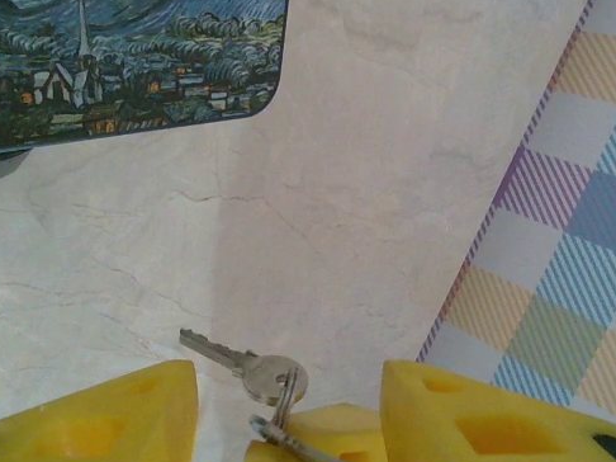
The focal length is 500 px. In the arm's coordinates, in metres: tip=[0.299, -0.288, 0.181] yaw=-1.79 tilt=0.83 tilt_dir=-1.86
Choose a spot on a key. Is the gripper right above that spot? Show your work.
Key: pixel (320, 461)
Spot straight below the gripper: (2, 171)
Gap right in the image ≈ 0.004 m
Gap up in the image ≈ -0.023 m
Image right, in the arm's axes = (cos(yaw), sin(yaw)) = (cos(-1.79), sin(-1.79)) = (-0.217, -0.976)
Image up, in the arm's axes = (-sin(yaw), cos(yaw)) = (0.976, -0.217)
Move = gap right × image right + gap up × image up = 0.004 × (-0.217, -0.976) + (-0.023) × (0.976, -0.217) = (-0.023, 0.001) m
Goal = tip + move = (0.299, -0.288) + (-0.023, 0.001) = (0.276, -0.287) m
Distance to move = √((-0.023)² + 0.001²) = 0.023 m
Lined up (within 0.02 m)? 0.023 ≥ 0.02, so no
